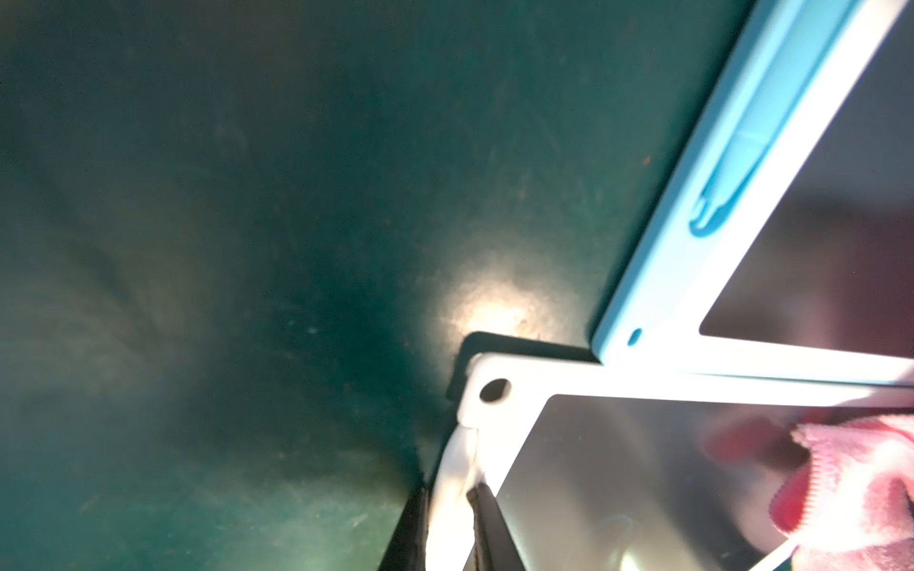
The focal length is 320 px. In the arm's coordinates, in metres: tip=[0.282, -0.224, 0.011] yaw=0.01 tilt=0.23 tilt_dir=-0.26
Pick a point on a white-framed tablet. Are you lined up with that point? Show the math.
White-framed tablet: at (750, 292)
Going straight down, the gripper lands at: (453, 468)
Gap right in the picture ≈ 0.076 m
Gap up in the picture ≈ 0.049 m
Picture right, in the arm's axes = (cos(yaw), sin(yaw)) = (cos(0.01), sin(0.01)) = (1.000, 0.010)
Picture up, in the arm's axes = (-sin(yaw), cos(yaw)) = (-0.010, 1.000)
Move = gap right · picture right + gap up · picture up = 0.076 · (1.000, 0.010) + 0.049 · (-0.010, 1.000) = (0.076, 0.050) m
Target = tip + move = (0.282, -0.224) + (0.076, 0.050) = (0.358, -0.174) m
Distance to move = √(0.076² + 0.050²) = 0.091 m
Lined up (within 0.02 m)? 0.091 ≥ 0.02, so no
